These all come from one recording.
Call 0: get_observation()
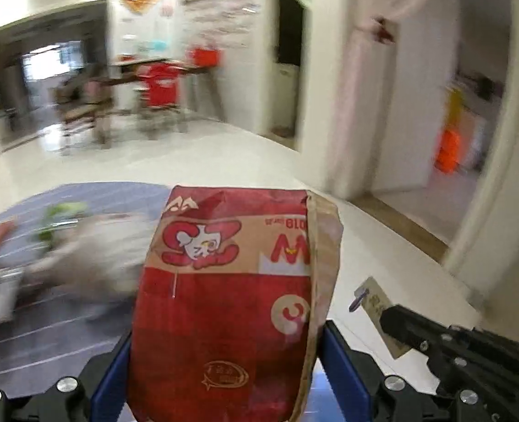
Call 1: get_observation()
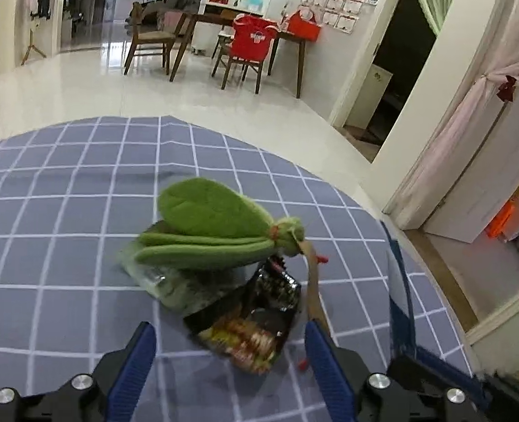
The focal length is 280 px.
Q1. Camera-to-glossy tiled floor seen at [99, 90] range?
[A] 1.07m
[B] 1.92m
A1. B

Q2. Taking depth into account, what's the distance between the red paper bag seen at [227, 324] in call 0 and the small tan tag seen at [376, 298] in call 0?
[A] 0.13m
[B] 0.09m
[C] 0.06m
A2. A

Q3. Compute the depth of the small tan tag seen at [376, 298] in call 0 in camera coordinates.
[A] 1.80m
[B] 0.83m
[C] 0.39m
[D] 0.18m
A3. D

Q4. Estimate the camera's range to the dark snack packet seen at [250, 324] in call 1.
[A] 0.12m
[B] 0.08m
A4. A

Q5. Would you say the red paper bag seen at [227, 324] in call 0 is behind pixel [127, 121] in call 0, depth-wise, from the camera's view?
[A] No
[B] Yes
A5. A

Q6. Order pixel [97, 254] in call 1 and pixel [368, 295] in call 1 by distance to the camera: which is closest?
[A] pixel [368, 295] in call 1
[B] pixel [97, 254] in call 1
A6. B

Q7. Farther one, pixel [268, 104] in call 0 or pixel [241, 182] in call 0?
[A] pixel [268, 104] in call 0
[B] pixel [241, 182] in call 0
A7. A

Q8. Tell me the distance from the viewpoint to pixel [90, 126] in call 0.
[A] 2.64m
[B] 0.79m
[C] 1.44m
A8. A

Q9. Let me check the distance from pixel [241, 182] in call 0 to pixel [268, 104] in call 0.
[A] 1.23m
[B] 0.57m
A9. A

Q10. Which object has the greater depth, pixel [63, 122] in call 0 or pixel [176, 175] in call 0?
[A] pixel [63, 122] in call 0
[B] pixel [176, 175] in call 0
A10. A

